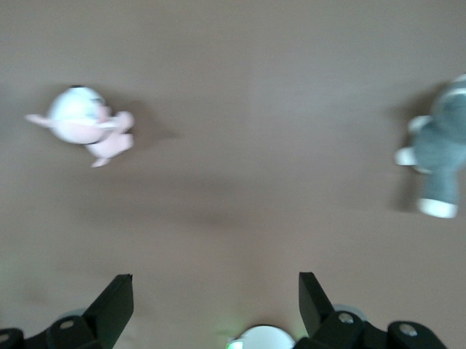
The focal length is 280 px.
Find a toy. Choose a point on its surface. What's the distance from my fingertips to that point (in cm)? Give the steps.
Where the fingertips would meet: at (216, 278), depth: about 16.4 cm
Toy: at (78, 118), depth: about 53.2 cm
Forward = object depth - fingertip depth = 53.2 - 16.4 = 36.8 cm
Right of the fingertips: about -28.7 cm
Down from the fingertips: about -16.9 cm
Total distance = sqrt(forward^2 + right^2 + down^2) = sqrt(36.8^2 + (-28.7)^2 + (-16.9)^2) = 49.6 cm
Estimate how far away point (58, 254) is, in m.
0.78
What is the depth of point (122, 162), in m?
0.71
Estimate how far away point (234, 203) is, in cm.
69.4
